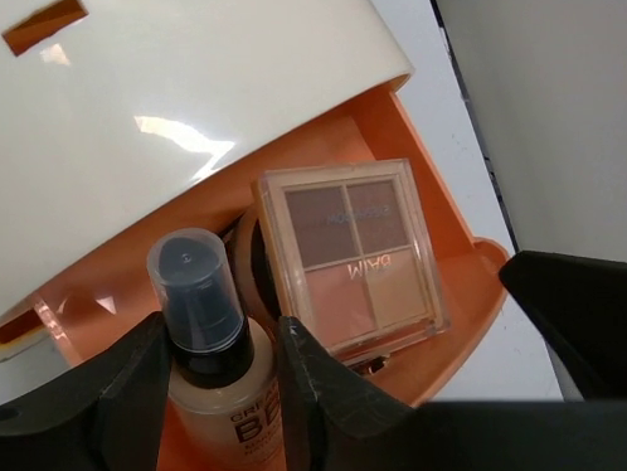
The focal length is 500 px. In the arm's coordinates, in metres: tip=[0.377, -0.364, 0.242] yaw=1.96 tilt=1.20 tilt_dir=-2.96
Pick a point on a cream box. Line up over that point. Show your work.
Cream box: pixel (100, 127)
Spot straight below the gripper: (223, 326)
Error right in the image ~ -0.044 m
Error up in the image ~ 0.046 m
Image right, in the arm's axes = (cos(yaw), sin(yaw)) = (cos(1.96), sin(1.96)) = (-0.379, 0.925)
Image up, in the arm's axes = (-sin(yaw), cos(yaw)) = (-0.925, -0.379)
Move = error right * image right + error up * image up = -0.044 * (-0.379, 0.925) + 0.046 * (-0.925, -0.379) = (-0.026, -0.058) m
Target = tip + move = (0.377, -0.364) + (-0.026, -0.058) = (0.351, -0.422) m
Length of the move = sqrt((-0.026)**2 + (-0.058)**2) = 0.064 m
Lined up before the move (within 0.02 m)? 0.064 >= 0.02, so no
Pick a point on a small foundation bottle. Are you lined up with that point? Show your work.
Small foundation bottle: pixel (213, 398)
Spot straight below the gripper: (223, 326)
Error right in the image ~ -0.008 m
Error up in the image ~ -0.022 m
Image right, in the arm's axes = (cos(yaw), sin(yaw)) = (cos(1.96), sin(1.96)) = (-0.379, 0.925)
Image up, in the arm's axes = (-sin(yaw), cos(yaw)) = (-0.925, -0.379)
Move = error right * image right + error up * image up = -0.008 * (-0.379, 0.925) + (-0.022) * (-0.925, -0.379) = (0.023, 0.001) m
Target = tip + move = (0.377, -0.364) + (0.023, 0.001) = (0.400, -0.363) m
Length of the move = sqrt(0.023**2 + 0.001**2) = 0.023 m
Lined up (within 0.02 m)? 0.023 >= 0.02, so no
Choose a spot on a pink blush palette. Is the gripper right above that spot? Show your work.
Pink blush palette: pixel (351, 260)
Spot straight below the gripper: (223, 326)
Error right in the image ~ 0.046 m
Error up in the image ~ 0.025 m
Image right, in the arm's axes = (cos(yaw), sin(yaw)) = (cos(1.96), sin(1.96)) = (-0.379, 0.925)
Image up, in the arm's axes = (-sin(yaw), cos(yaw)) = (-0.925, -0.379)
Move = error right * image right + error up * image up = 0.046 * (-0.379, 0.925) + 0.025 * (-0.925, -0.379) = (-0.041, 0.033) m
Target = tip + move = (0.377, -0.364) + (-0.041, 0.033) = (0.336, -0.331) m
Length of the move = sqrt((-0.041)**2 + 0.033**2) = 0.053 m
Lined up (within 0.02 m)? 0.053 >= 0.02, so no
